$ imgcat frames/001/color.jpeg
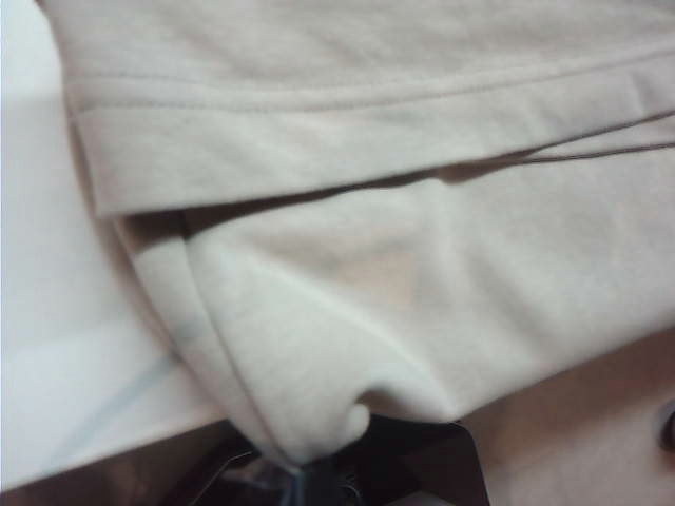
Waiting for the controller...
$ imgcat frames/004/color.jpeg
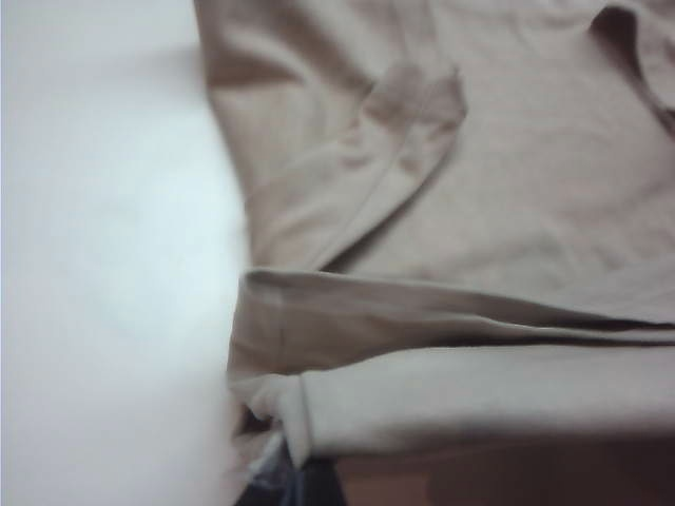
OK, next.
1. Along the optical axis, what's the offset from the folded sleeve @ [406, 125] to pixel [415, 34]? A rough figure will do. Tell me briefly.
The gap is 4 cm.
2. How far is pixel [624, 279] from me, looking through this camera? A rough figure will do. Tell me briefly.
Looks like 27 cm.
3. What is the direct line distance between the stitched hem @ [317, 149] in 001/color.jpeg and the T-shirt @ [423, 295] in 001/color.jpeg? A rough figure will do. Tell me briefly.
roughly 5 cm
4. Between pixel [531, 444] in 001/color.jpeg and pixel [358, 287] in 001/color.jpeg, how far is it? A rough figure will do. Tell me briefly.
approx 96 cm
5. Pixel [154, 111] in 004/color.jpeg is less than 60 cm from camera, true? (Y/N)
Y
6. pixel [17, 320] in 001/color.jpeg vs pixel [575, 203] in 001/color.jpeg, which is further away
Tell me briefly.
The more distant is pixel [575, 203] in 001/color.jpeg.
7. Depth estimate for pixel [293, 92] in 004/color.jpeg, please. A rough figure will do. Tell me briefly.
Somewhere near 28 cm.
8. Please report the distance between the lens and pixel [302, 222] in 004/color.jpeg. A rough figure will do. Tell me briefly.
Looks like 25 cm.
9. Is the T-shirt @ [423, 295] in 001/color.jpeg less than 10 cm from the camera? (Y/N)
N
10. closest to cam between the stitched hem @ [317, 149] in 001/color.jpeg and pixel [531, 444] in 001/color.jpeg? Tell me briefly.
Pretty sure it's the stitched hem @ [317, 149] in 001/color.jpeg.
